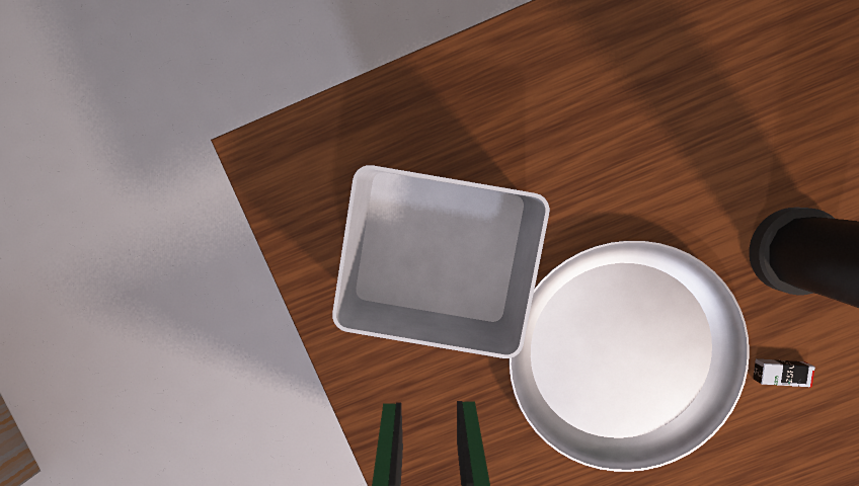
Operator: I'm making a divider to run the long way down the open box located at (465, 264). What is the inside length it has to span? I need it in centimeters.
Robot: ~16.0 cm
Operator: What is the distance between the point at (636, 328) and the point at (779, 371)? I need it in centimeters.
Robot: ~15.3 cm
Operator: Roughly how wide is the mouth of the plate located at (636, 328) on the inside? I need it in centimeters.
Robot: ~24.2 cm
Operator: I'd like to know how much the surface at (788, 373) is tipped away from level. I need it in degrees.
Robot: ~0°
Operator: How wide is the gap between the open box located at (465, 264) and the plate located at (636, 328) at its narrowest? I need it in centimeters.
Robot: ~0.8 cm
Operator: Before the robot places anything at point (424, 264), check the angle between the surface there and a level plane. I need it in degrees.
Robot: ~0°
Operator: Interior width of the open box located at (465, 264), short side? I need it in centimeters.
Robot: ~13.8 cm
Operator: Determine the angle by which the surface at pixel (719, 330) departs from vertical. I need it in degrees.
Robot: ~63°
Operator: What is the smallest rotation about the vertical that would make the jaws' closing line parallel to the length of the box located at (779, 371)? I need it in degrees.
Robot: ~5°
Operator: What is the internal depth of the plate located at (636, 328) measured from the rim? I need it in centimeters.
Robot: ~2.2 cm
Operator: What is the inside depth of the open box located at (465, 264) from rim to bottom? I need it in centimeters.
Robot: ~10.8 cm
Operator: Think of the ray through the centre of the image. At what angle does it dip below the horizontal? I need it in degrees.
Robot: ~83°
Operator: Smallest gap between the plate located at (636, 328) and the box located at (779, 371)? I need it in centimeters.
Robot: ~2.4 cm
